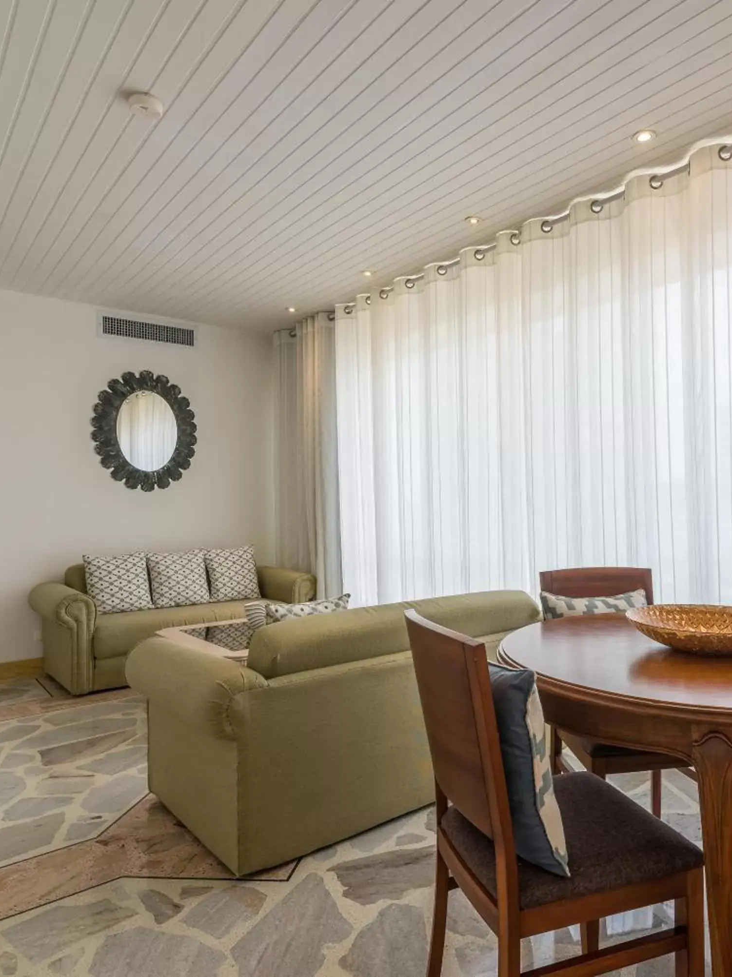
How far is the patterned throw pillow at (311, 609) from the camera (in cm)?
254.3
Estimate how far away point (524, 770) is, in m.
1.212
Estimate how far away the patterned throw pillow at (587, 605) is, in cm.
236.3
